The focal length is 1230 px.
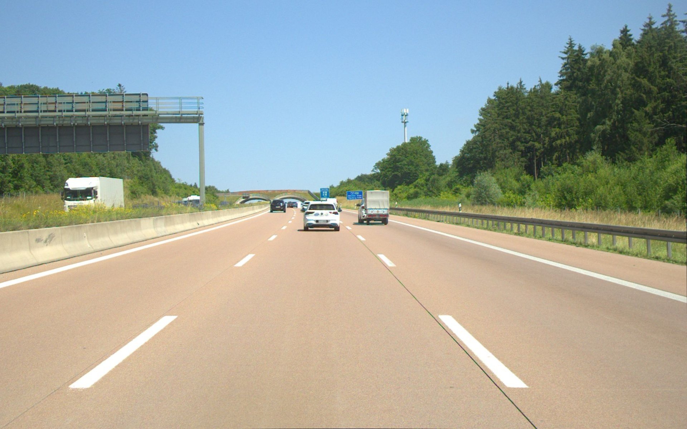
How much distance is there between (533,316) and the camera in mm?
15905

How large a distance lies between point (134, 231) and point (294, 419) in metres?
33.6

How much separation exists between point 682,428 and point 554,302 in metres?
9.83

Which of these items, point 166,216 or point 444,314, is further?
point 166,216

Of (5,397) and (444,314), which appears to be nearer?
(5,397)

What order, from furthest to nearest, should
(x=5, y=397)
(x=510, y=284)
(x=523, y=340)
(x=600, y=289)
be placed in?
(x=510, y=284) > (x=600, y=289) > (x=523, y=340) > (x=5, y=397)

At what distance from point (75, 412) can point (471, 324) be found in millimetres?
7024

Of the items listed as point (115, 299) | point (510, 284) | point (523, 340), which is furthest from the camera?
point (510, 284)

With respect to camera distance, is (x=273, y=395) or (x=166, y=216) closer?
(x=273, y=395)

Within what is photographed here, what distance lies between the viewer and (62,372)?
10.7 metres

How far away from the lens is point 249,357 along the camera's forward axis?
1172 cm

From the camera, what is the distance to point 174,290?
2029 cm

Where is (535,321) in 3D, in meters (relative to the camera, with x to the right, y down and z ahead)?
(2.42, 1.38, 15.31)

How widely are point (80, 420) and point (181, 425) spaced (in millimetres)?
722

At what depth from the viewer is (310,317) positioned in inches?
618

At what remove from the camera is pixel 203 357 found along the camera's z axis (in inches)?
462

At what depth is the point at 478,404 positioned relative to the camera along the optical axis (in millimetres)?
9053

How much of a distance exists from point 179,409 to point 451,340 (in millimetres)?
4967

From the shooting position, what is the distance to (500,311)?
16.6 m

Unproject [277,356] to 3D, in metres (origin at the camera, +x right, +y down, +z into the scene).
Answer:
(-0.61, 1.41, 11.87)

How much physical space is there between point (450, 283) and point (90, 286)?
20.8 feet

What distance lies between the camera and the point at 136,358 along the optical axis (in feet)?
38.3

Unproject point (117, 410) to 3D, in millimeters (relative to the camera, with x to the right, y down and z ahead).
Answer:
(-1606, 1436, 8814)
